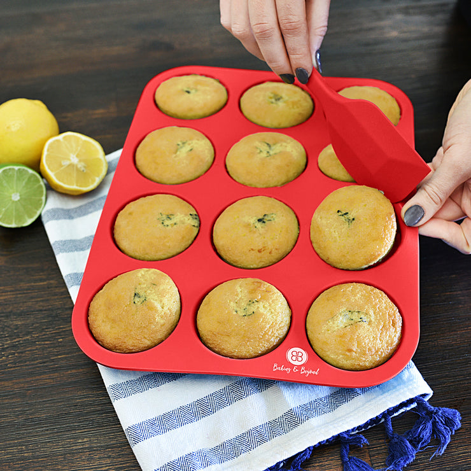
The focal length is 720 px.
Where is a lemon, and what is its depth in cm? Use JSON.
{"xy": [73, 163], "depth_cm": 65.9}
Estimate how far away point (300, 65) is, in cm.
59.4
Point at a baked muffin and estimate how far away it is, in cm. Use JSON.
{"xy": [243, 318], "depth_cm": 53.5}
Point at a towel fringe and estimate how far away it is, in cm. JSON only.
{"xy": [397, 443], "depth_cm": 50.7}
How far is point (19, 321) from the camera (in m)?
0.59
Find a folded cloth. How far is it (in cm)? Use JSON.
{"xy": [239, 401], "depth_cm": 52.7}
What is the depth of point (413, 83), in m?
0.77
